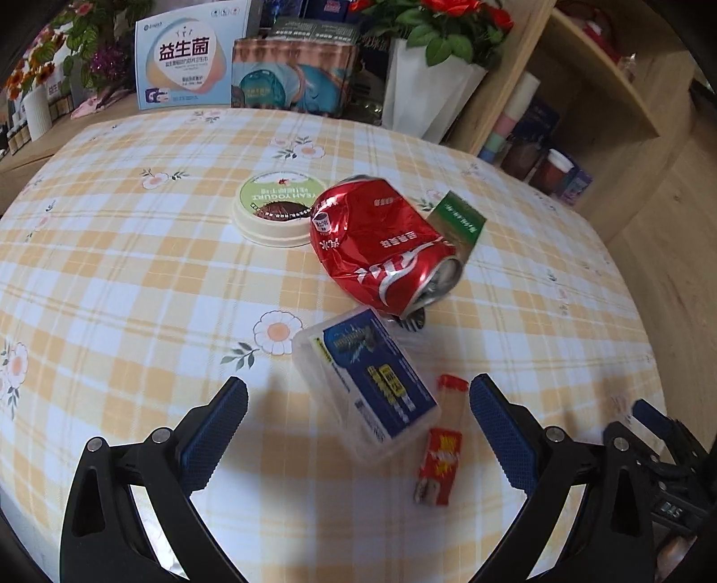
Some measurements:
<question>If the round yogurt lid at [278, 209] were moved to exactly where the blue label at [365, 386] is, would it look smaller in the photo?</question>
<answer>No</answer>
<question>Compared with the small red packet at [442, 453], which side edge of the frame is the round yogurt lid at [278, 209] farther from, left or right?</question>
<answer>Right</answer>
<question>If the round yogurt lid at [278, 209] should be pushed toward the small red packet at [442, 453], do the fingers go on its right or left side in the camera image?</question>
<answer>Left</answer>
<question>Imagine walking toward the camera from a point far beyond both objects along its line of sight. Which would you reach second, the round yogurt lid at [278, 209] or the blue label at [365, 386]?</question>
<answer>The blue label</answer>
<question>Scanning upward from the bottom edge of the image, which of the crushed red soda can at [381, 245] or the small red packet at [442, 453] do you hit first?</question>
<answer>The small red packet</answer>
